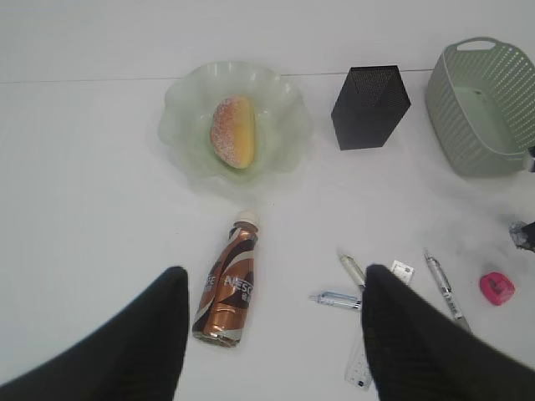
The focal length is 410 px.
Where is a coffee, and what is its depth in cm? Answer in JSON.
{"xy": [230, 288], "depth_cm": 47.4}
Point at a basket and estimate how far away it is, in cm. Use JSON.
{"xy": [489, 113], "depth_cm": 71.1}
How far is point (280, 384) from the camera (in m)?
0.49
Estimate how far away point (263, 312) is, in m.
0.52
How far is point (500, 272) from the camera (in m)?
0.58
